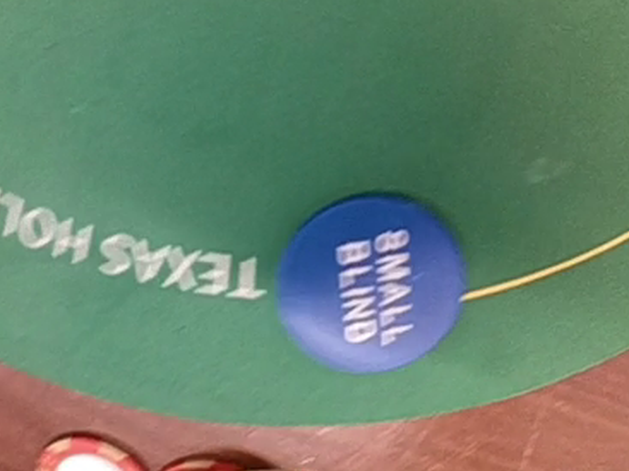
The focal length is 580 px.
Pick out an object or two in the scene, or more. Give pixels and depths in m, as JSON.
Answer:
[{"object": "blue disc", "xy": [371, 281], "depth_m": 0.147}]

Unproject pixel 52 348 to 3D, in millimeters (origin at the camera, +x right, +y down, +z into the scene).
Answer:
(-77, 34, 158)

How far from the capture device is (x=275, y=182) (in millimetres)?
143

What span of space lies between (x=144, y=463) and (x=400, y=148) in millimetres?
126

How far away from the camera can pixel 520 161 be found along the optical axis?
0.142 m

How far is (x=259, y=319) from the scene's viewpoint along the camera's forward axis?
15.5 cm

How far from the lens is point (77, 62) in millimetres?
133

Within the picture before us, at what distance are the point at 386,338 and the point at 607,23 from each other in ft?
0.334

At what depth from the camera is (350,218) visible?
0.143 metres

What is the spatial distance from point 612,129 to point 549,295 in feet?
0.160

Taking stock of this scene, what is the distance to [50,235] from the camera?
14.7 centimetres

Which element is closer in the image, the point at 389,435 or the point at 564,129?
the point at 564,129

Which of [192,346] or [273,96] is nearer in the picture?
[273,96]

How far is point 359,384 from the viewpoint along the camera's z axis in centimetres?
16.2

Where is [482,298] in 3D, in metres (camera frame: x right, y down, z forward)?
(0.046, 0.017, 0.153)

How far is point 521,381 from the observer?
0.532 ft

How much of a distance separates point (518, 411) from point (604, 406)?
3.1cm

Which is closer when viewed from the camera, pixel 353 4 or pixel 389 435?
pixel 353 4
